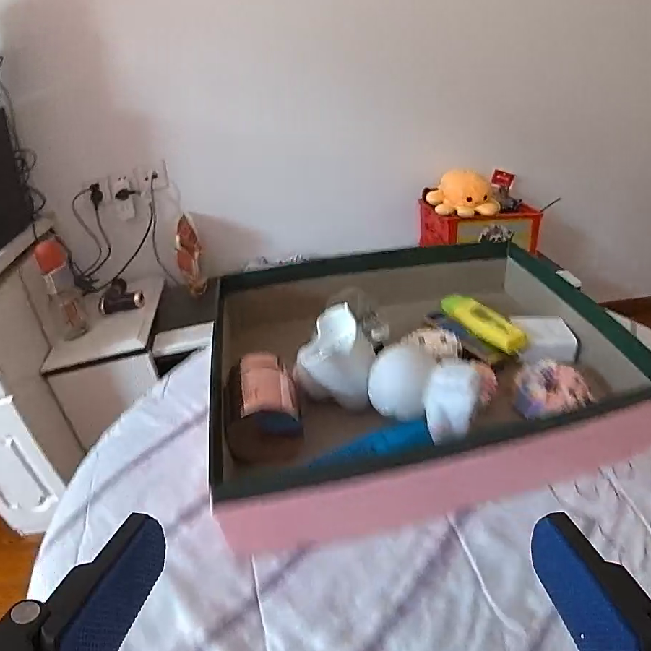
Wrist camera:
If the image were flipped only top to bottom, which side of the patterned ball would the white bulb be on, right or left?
left
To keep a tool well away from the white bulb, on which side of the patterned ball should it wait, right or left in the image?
right
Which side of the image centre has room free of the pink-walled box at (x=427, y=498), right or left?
left
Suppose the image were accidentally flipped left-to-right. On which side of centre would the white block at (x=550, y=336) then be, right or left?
left
